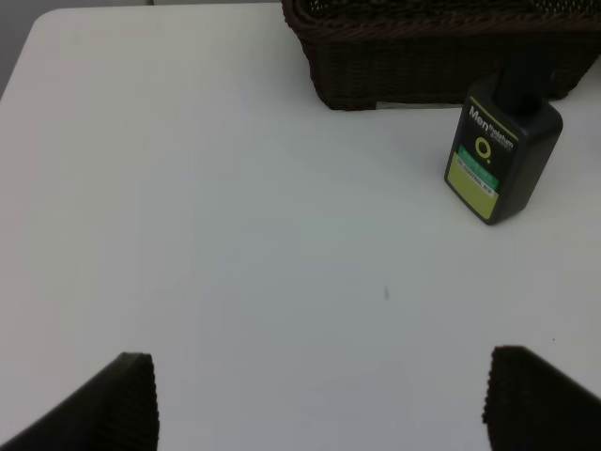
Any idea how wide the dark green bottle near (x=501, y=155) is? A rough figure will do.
0.07 m.

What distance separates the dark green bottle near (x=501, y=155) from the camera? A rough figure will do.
0.38 m.

